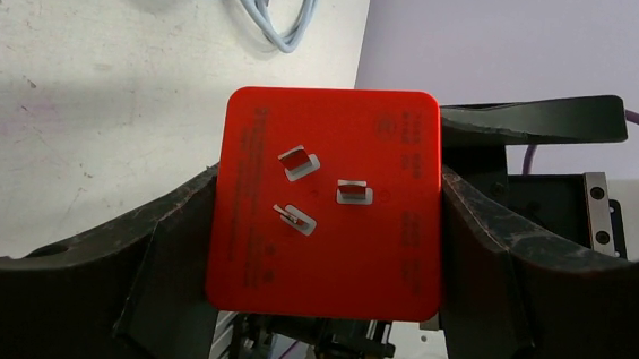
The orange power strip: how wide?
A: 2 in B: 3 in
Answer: A
